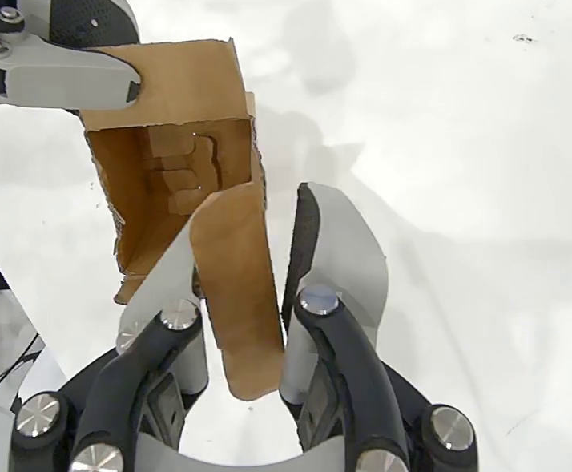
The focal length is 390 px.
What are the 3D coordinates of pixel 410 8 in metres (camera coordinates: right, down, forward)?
(0.084, -0.156, 0.255)

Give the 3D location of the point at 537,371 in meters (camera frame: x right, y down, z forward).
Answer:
(0.147, 0.080, 0.237)

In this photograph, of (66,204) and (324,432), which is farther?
(66,204)

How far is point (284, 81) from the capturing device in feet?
0.943

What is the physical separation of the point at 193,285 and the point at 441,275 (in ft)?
0.653

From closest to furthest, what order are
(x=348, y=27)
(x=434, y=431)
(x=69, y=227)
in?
(x=434, y=431), (x=348, y=27), (x=69, y=227)

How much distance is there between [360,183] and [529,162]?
104mm

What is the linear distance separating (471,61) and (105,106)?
22.4cm

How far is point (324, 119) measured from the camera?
0.912 feet

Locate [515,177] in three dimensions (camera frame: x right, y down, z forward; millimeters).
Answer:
(138, -36, 238)

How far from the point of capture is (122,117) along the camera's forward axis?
0.155 meters

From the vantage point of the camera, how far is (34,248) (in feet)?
1.245

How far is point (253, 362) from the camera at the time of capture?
109 mm

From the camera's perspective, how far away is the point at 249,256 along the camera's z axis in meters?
0.098

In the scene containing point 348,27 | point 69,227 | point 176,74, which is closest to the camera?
point 176,74

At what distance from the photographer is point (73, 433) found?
0.073 m

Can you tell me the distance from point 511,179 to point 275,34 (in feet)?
0.650

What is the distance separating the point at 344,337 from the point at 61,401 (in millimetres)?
57

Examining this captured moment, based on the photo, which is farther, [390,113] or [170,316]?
[390,113]

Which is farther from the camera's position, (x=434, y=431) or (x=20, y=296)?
(x=20, y=296)

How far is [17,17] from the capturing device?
0.401 ft

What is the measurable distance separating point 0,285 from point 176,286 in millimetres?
1010

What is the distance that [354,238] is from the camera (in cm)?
10.0
